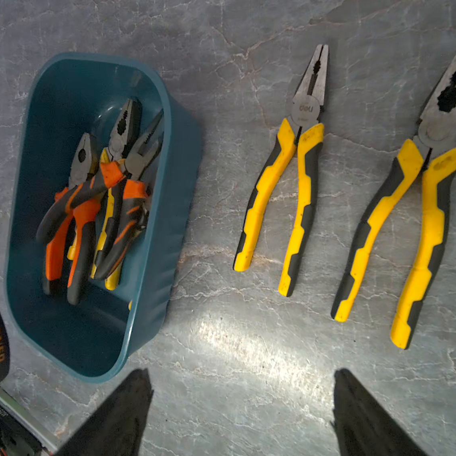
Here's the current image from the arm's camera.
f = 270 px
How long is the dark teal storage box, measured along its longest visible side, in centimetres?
24.3 cm

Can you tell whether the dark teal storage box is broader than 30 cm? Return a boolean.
False

